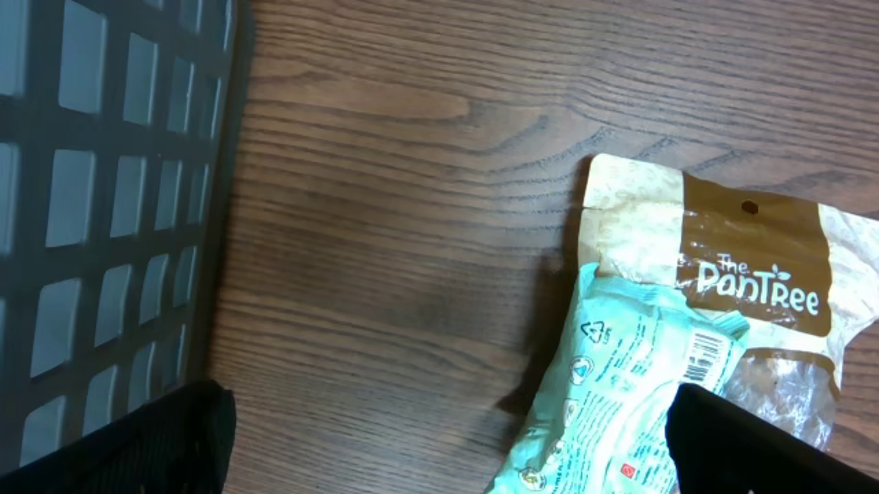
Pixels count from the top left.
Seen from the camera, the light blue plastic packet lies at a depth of 7.5 inches.
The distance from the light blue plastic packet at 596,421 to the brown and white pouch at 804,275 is 4.4 inches.
